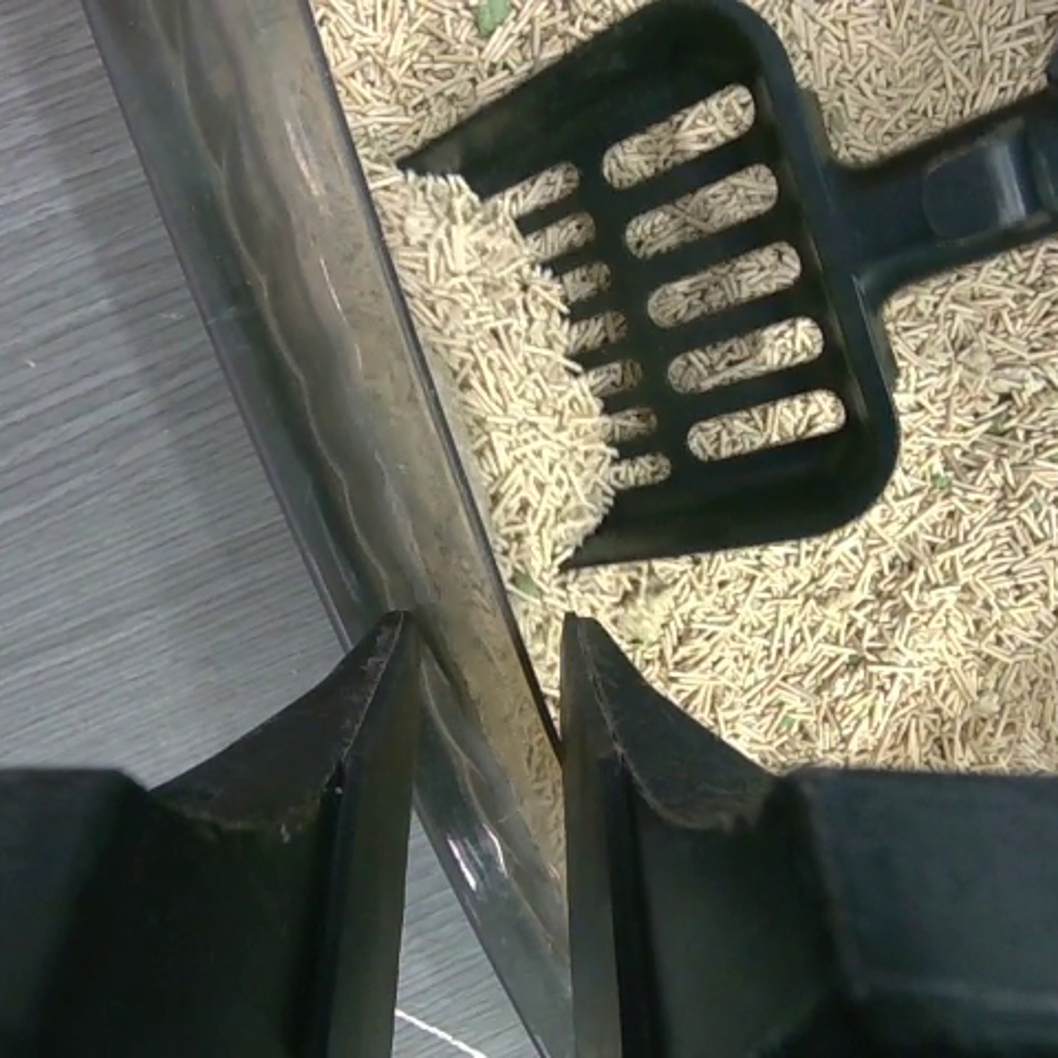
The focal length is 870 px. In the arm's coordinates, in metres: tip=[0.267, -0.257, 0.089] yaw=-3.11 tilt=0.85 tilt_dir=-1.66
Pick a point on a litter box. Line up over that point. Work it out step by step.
Litter box: pixel (305, 331)
Where the gripper would land: (483, 631)
Gap right in the image: about -0.029 m
Gap up in the image: about 0.049 m
Image right, in the arm's axes = (cos(yaw), sin(yaw)) = (cos(-3.11), sin(-3.11)) = (-1.000, -0.032)
Image up, in the arm's axes = (-sin(yaw), cos(yaw)) = (0.032, -1.000)
Move = gap right * image right + gap up * image up = -0.029 * (-1.000, -0.032) + 0.049 * (0.032, -1.000) = (0.031, -0.048) m
Target = tip + move = (0.267, -0.257) + (0.031, -0.048) = (0.298, -0.305) m
Distance to move = sqrt(0.031^2 + (-0.048)^2) = 0.057 m
Lined up already (within 0.02 m)? 0.057 >= 0.02, so no
